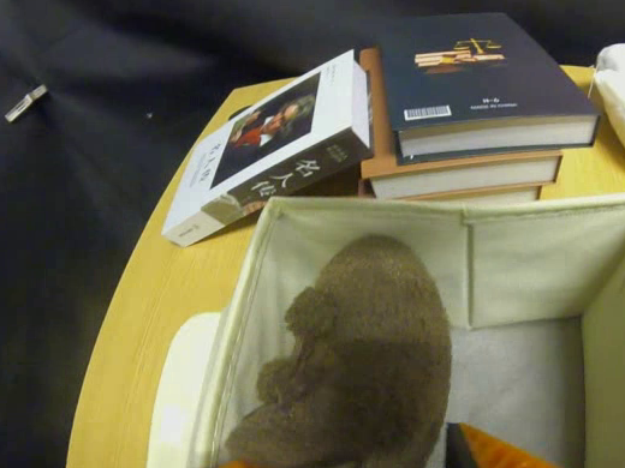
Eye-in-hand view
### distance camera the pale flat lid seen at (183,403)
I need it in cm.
33.1

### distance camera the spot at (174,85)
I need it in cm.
73.7

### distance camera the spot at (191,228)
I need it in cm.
43.9

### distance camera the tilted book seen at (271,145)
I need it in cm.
38.1

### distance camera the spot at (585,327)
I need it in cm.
22.9

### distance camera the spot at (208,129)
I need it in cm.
65.2

